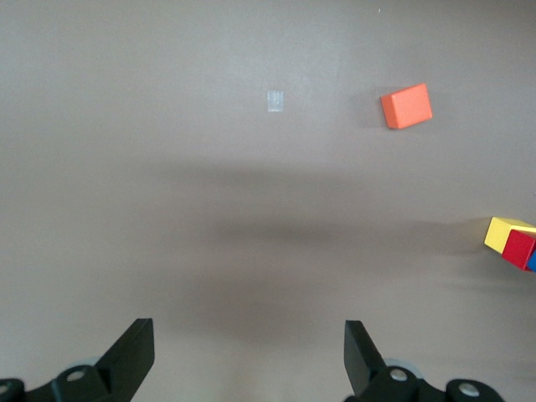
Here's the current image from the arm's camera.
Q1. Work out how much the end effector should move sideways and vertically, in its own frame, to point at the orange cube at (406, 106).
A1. right: 200 millimetres / up: 173 millimetres

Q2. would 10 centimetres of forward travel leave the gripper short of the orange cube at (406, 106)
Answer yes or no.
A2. yes

